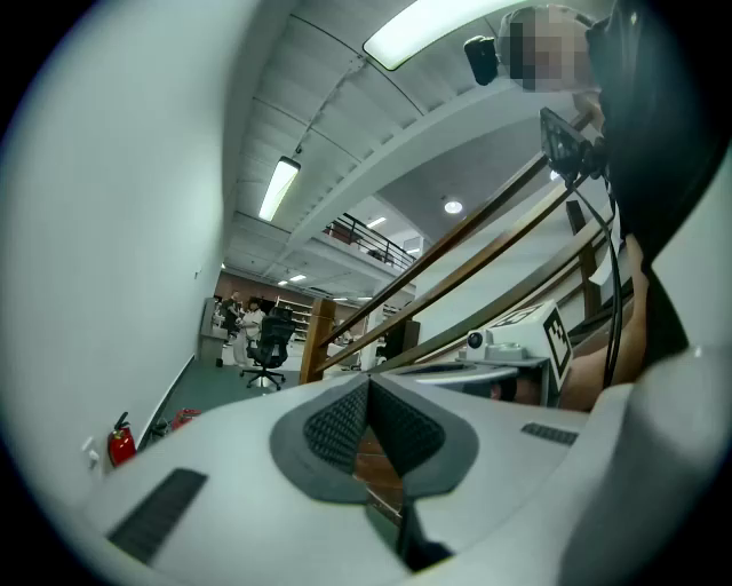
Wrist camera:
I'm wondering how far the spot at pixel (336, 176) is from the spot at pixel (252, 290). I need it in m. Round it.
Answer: 5.7 meters
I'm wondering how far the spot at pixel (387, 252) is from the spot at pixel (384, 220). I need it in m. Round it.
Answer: 1.0 meters
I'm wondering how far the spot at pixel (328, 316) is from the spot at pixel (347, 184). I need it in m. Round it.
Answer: 1.3 meters
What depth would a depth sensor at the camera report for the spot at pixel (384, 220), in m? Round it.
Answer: 5.0 meters
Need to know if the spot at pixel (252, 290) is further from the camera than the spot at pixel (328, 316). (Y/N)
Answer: Y
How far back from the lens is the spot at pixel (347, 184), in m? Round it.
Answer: 1.6 meters
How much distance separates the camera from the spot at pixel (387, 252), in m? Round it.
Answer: 4.9 meters
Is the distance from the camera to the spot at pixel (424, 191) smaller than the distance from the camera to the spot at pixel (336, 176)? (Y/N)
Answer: N
